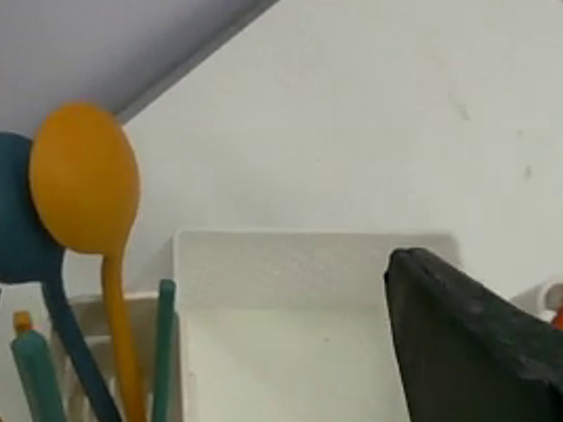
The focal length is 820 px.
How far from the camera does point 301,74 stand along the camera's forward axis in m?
0.488

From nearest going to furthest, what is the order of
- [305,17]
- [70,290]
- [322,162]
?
[70,290], [322,162], [305,17]

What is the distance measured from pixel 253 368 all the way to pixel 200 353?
26 mm

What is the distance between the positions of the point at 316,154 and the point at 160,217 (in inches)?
3.85

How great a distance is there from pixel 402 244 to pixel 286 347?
9.5 cm

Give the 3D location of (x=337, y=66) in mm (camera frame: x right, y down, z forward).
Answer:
(33, -88, 496)

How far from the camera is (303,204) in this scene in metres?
0.450

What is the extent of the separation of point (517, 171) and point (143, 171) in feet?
0.726

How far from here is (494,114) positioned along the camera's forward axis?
511 millimetres

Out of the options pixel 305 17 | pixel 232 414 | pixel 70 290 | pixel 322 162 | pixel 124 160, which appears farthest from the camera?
pixel 305 17

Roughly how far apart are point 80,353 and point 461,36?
0.358 meters

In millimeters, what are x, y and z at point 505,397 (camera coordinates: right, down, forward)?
(25, 21, 94)

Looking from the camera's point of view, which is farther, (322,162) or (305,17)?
(305,17)

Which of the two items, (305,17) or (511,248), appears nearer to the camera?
(511,248)

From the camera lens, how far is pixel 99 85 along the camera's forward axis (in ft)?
1.439

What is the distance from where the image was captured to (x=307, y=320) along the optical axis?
0.416m

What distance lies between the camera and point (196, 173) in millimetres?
443

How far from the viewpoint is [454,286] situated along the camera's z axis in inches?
4.75

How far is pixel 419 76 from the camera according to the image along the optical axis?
509 mm

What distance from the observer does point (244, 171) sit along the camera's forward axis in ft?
1.477

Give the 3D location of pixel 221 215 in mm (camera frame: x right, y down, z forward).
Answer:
(-32, 2, 436)

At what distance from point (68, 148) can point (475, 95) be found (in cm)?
34.6
